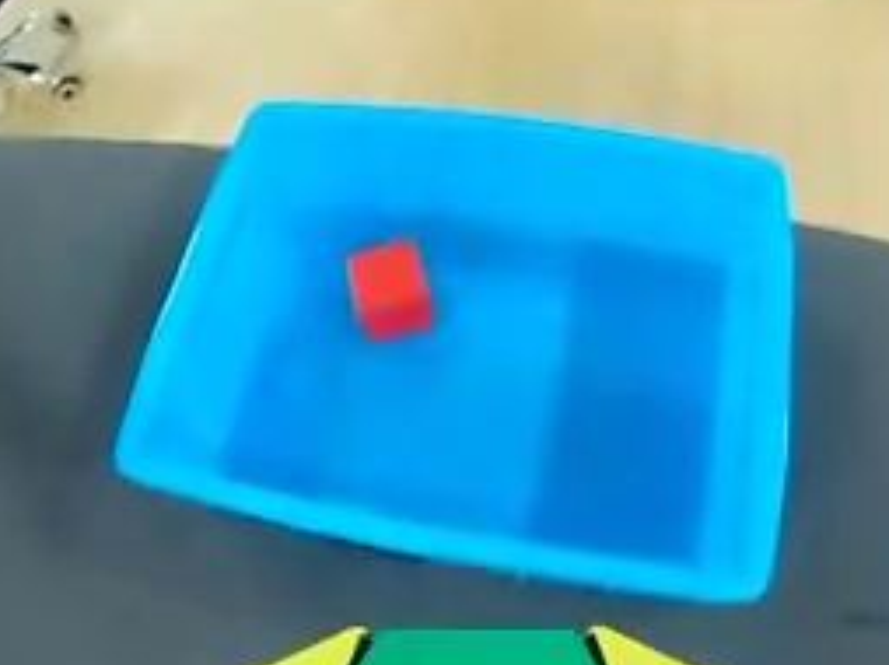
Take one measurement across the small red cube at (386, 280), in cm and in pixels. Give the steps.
Physical size ≈ 4.0 cm
Opposite edges: (378, 247), (401, 338)
Size in pixels = √((401 − 378)² + (338 − 247)²) = 94 px
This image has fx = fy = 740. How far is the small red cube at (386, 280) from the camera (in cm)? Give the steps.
Depth = focal length × physical size ÷ size in pixels = 740 × 4.0 ÷ 94 = 31.5 cm
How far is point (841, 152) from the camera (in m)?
1.218
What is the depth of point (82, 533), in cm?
30.9
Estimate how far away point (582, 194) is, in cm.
30.5
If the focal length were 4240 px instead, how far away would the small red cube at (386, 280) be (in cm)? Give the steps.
Depth = focal length × physical size ÷ size in pixels = 4240 × 4.0 ÷ 94 = 180.4 cm
